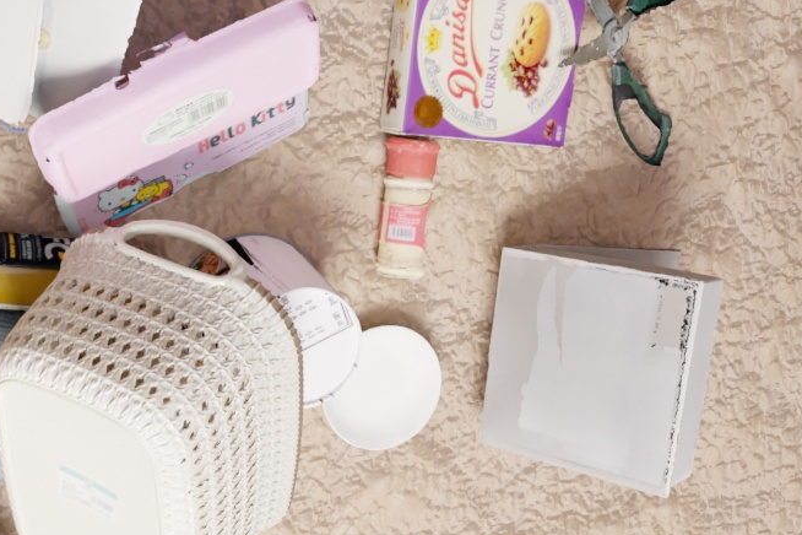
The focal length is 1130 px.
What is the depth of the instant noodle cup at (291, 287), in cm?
82.0
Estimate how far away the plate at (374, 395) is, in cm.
91.3
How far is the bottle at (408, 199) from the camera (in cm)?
87.7
